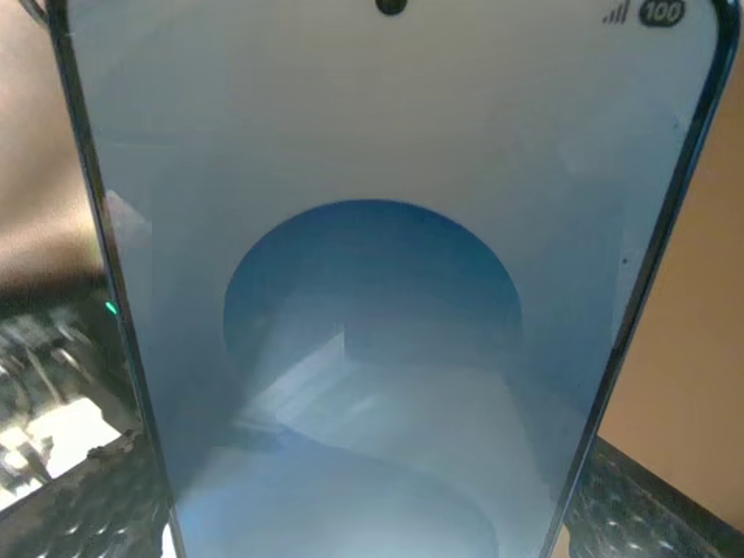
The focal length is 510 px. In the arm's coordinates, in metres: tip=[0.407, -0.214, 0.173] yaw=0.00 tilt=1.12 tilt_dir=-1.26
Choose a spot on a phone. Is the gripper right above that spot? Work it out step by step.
Phone: at (391, 169)
Spot straight below the gripper: (370, 458)
Error right in the picture ≈ 0.026 m
Error up in the picture ≈ 0.035 m
Picture right, in the arm's axes = (cos(yaw), sin(yaw)) = (cos(0.00), sin(0.00)) = (1.000, 0.000)
Picture up, in the arm's axes = (-sin(yaw), cos(yaw)) = (0.000, 1.000)
Move = error right * picture right + error up * picture up = 0.026 * (1.000, 0.000) + 0.035 * (0.000, 1.000) = (0.026, 0.035) m
Goal = tip + move = (0.407, -0.214) + (0.026, 0.035) = (0.433, -0.179) m
Length of the move = sqrt(0.026^2 + 0.035^2) = 0.044 m
Lined up (within 0.02 m)? 0.044 >= 0.02, so no
